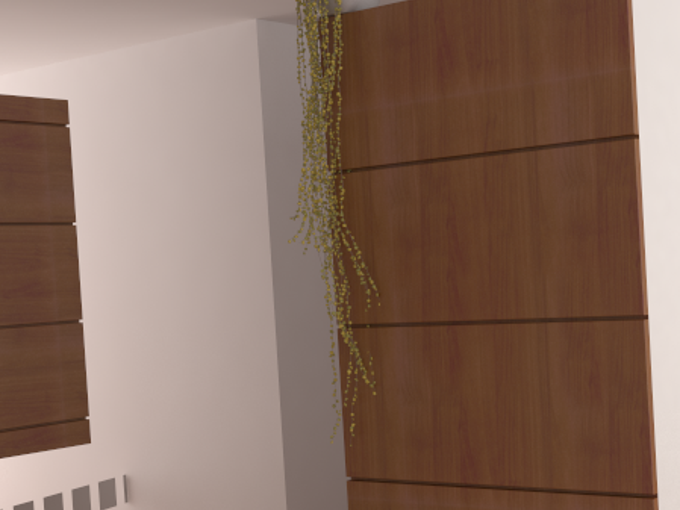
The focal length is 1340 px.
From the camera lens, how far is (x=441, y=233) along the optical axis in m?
3.29

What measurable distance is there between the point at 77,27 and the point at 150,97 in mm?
559

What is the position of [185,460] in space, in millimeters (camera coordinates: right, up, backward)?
(-734, -983, -6431)

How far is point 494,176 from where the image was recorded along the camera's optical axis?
125 inches

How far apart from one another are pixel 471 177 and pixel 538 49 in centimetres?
35

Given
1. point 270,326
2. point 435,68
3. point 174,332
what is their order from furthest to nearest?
point 174,332 → point 270,326 → point 435,68

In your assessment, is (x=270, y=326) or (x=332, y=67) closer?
(x=332, y=67)

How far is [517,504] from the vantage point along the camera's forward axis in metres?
3.16

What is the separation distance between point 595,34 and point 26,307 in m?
2.37

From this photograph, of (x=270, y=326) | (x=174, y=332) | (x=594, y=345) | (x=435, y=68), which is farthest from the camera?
(x=174, y=332)

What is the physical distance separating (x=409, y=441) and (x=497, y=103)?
2.86 ft

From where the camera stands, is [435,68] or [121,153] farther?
[121,153]

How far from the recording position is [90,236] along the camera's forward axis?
22.4 feet

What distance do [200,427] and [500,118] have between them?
3.54m

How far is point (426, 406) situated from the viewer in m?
3.33

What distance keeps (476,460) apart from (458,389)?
179mm

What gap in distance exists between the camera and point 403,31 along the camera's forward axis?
3347 millimetres

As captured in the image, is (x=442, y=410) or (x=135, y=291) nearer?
(x=442, y=410)

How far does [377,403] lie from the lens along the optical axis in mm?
3429

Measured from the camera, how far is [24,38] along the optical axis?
6.28 metres

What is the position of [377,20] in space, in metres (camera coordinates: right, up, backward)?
(0.10, 0.59, -3.40)

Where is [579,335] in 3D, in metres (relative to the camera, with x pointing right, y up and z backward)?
(0.55, -0.18, -3.04)

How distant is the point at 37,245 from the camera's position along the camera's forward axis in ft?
15.2
